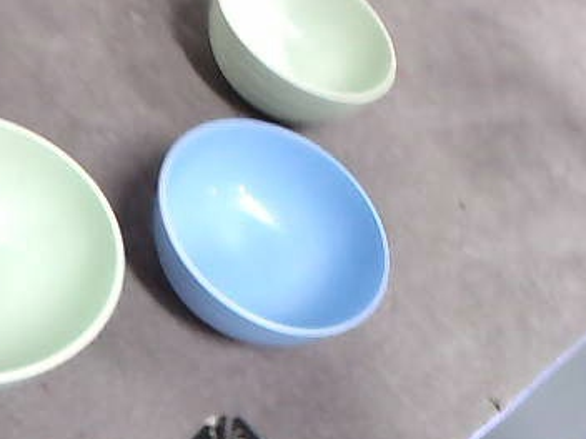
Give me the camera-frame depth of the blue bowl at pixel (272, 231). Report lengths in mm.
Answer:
466 millimetres.
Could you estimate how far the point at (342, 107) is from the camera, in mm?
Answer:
About 521 millimetres from the camera.
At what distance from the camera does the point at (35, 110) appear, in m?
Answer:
The camera is 0.442 metres from the point at (35, 110).
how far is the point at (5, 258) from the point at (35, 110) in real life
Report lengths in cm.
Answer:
Around 11.4 centimetres, point to point.
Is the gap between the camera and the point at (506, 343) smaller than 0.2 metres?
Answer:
no
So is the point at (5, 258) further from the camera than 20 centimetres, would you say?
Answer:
yes
